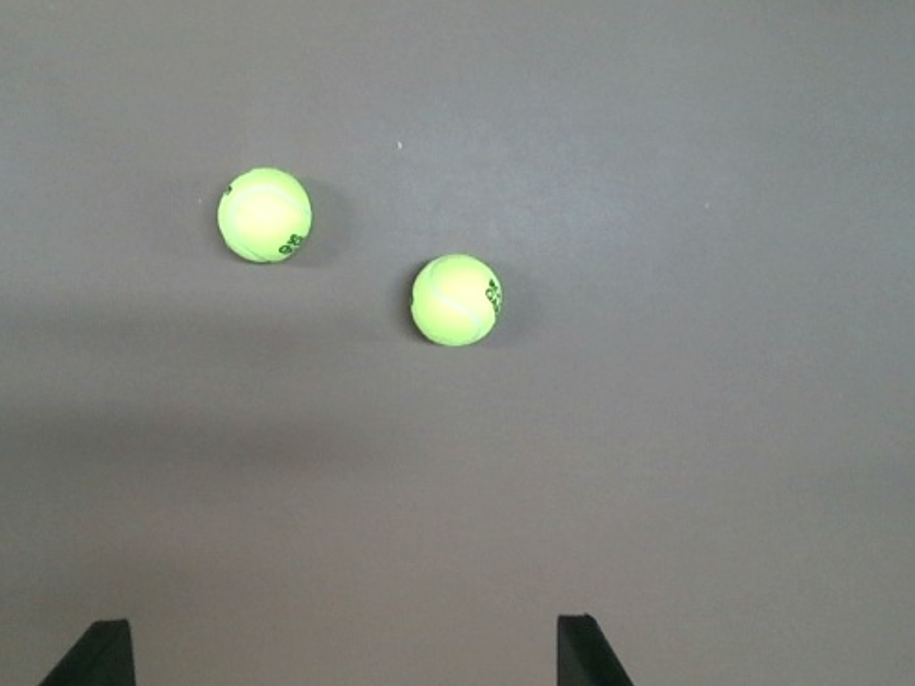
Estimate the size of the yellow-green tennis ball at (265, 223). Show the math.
Physical size ~ 6.5 cm
Edge pixels: (265, 168), (265, 261)
Apparent size = 261 - 168 = 93 px
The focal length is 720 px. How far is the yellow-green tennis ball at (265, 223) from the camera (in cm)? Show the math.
Depth = focal length * physical size / apparent size = 720 * 6.5 / 93 = 50.3 cm
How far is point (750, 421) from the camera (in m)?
0.60
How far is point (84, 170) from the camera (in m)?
0.55
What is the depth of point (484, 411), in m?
0.59
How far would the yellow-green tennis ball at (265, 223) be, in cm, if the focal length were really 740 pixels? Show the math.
Depth = focal length * physical size / apparent size = 740 * 6.5 / 93 = 51.7 cm
